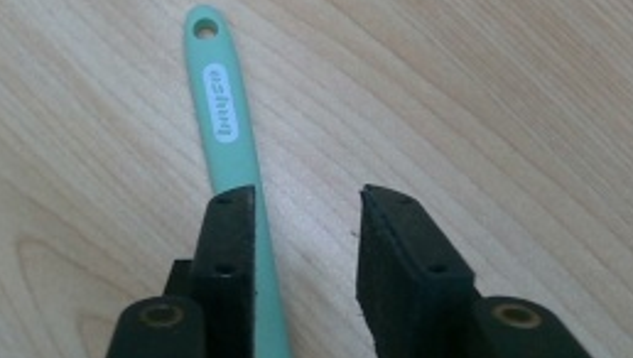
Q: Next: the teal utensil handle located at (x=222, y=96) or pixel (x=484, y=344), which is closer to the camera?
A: Pixel (x=484, y=344).
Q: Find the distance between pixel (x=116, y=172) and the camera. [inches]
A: 5.8 inches.
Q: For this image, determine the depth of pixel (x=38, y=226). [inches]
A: 5.6 inches.
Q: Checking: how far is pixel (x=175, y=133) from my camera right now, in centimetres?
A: 15.3 centimetres.
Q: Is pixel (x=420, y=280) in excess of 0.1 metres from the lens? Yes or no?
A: No.
